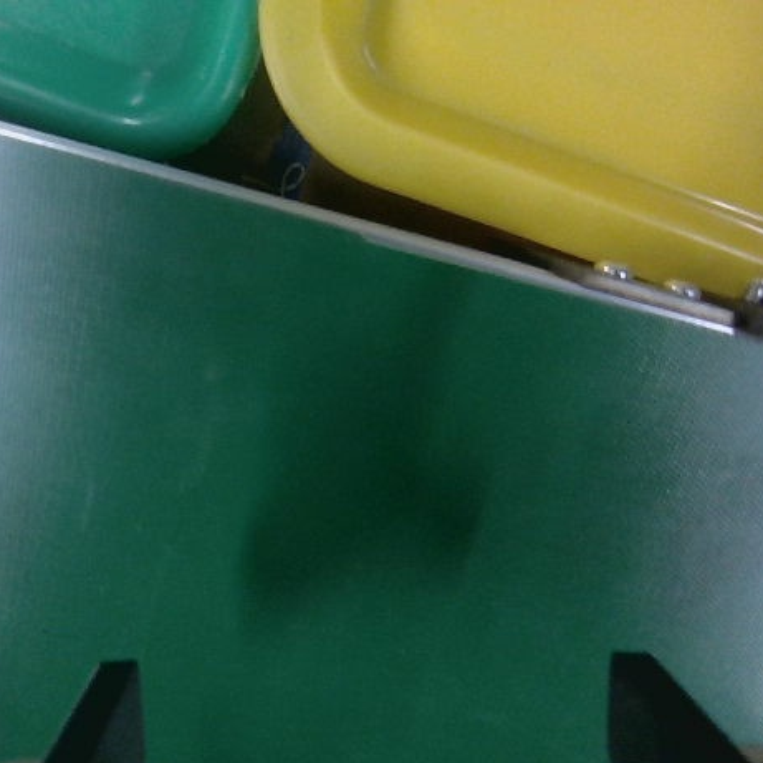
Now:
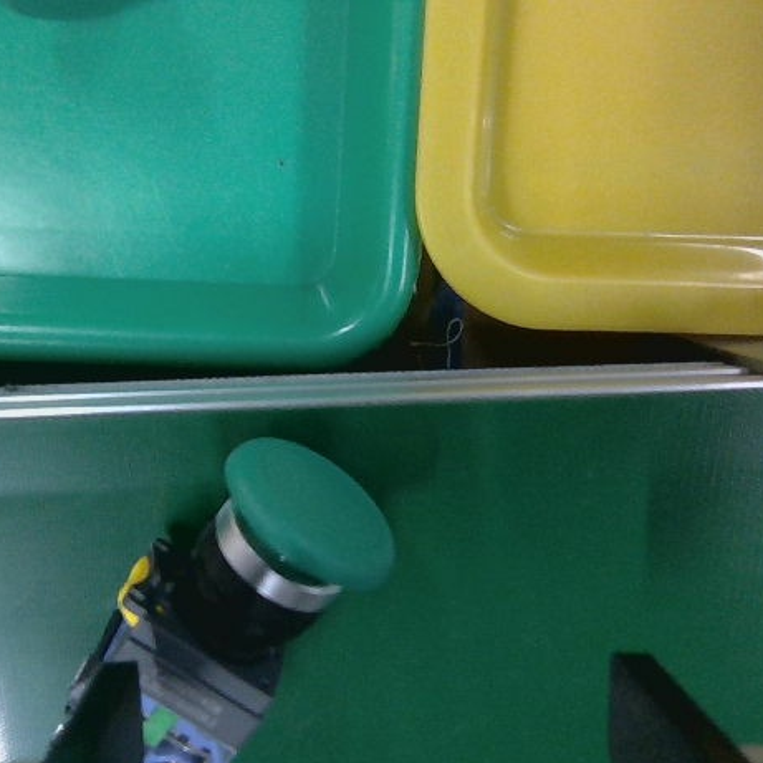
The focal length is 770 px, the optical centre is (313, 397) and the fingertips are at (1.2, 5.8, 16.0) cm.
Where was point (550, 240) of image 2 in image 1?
[411, 97]
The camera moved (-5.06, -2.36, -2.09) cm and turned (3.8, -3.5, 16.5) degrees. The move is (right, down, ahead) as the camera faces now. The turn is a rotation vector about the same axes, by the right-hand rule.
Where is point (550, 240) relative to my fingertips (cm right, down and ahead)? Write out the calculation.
In image 1: (411, 97)
Lens distortion: small
With the camera's turn undone = (411, 97) rotated by (-3.8, 3.5, -16.5) degrees = (375, 130)
Disparity in x = 375 - 550 = -175 px
Pixels from centre = 375 - 313 = 62 px
Depth = (focal length · move right - pixels from centre · move ahead) / disparity = (770 · (-5.06) - 62 · (-2.09)) / (-175) = (-3896.2 - (-129.58)) / (-175) = -3766.62 / (-175) = 21.5 cm
Right of the camera = (x - centre x) · depth / focal length = (550 - 313) · 21.5 / 770 = 6.6 cm
Down from the camera = (y - centre y) · depth / focal length = (240 - 397) · 21.5 / 770 = -4.4 cm
From the fingertips = (right, down, depth) - fingertips = (6.6, -4.4, 21.5) - (1.2, 5.8, 16.0) = (5.4, -10.2, 5.5) cm
Would closing now pinch that exact spot? no
